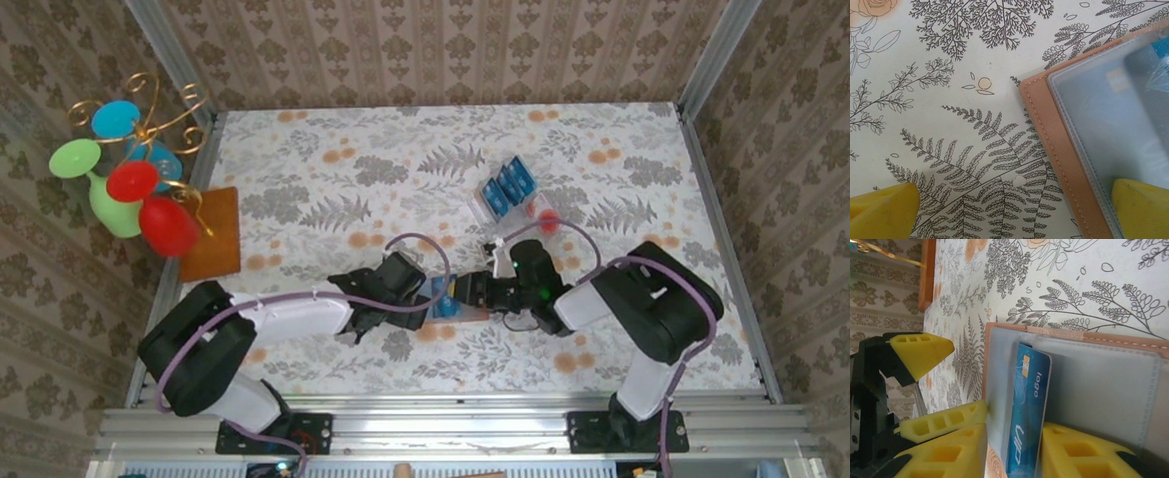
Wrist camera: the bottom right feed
Farther one, the spot at <1009, 357> or the blue card located at <1028, 403>?
the spot at <1009, 357>
Estimate how far from the lens the spot at <996, 466> is. In centimeters, please. Round it.
about 16 centimetres
closer one? the spot at <1086, 419> / the spot at <928, 377>
the spot at <1086, 419>
Not the pixel distance, the real one: how far is the blue card located at <1028, 403> from the spot at <1009, 357> in centimeters? Round it.
about 5 centimetres
